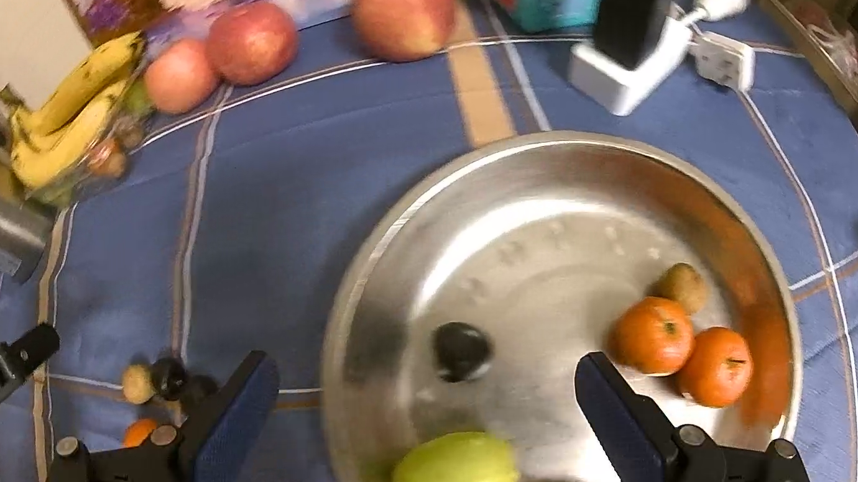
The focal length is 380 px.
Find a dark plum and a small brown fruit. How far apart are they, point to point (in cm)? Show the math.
Dark plum: at (461, 351), depth ~ 15.7 cm
Small brown fruit: at (681, 286), depth ~ 14.9 cm
Gap across the image ~ 10.9 cm
Depth gap = 15.7 - 14.9 = 0.8 cm
Total distance = sqrt(gap across the image**2 + depth gap**2) = sqrt(10.9**2 + 0.8**2) = 10.9 cm
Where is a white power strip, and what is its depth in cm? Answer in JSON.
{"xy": [631, 66], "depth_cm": 19.0}
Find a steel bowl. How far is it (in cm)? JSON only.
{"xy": [550, 170], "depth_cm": 18.3}
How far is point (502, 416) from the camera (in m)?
0.161
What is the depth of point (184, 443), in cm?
6.2
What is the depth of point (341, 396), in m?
0.146
